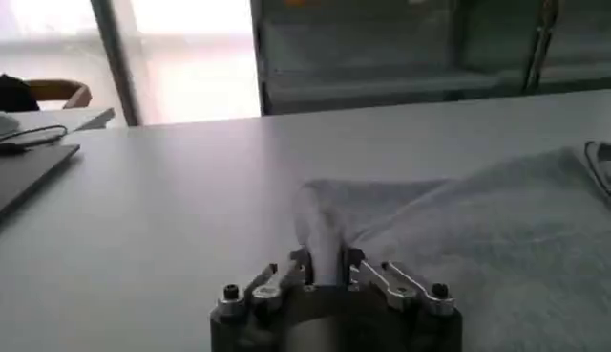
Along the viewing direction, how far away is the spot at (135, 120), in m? 1.67 metres
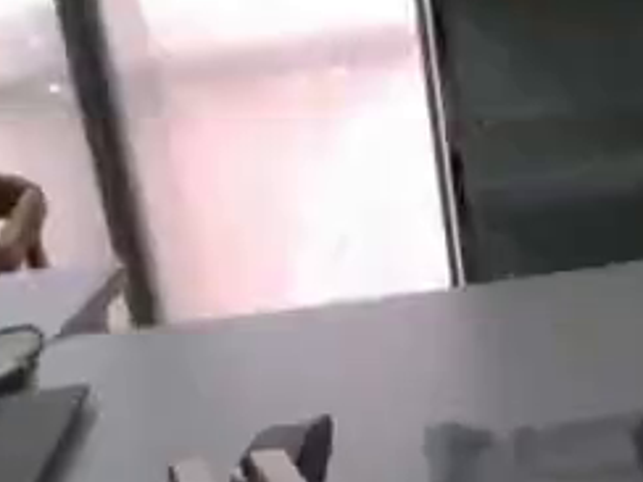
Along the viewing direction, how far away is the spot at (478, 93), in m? 1.54 metres
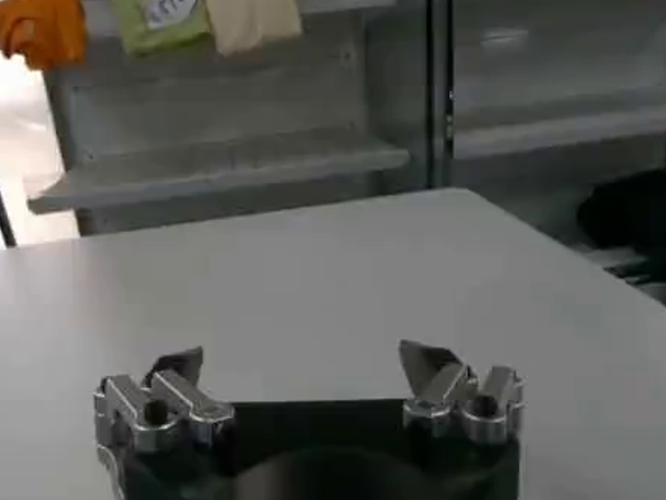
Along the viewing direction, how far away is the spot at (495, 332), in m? 0.36 metres
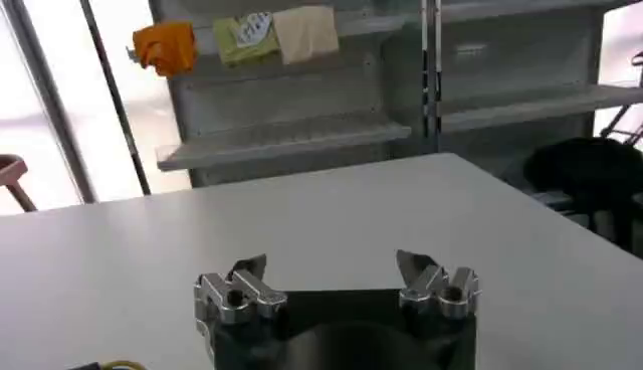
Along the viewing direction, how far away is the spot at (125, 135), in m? 1.03 metres
